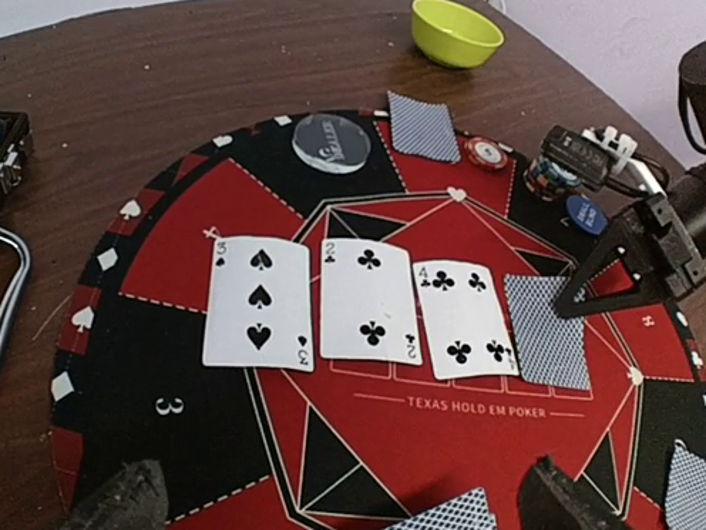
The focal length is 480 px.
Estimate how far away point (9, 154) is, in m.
0.260
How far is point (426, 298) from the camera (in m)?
0.304
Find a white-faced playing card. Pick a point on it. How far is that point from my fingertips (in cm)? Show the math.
Where the fingertips would meet: at (342, 494), depth ≈ 9.3 cm
White-faced playing card: at (259, 304), depth ≈ 26.6 cm
Ahead = object depth - fingertip depth = 26.6 - 9.3 = 17.3 cm
Right of the fingertips ≈ -4.5 cm
Down from the fingertips ≈ -2.1 cm
Distance = √(ahead² + right² + down²) = √(17.3² + (-4.5)² + (-2.1)²) = 18.0 cm
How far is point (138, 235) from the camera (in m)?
0.282
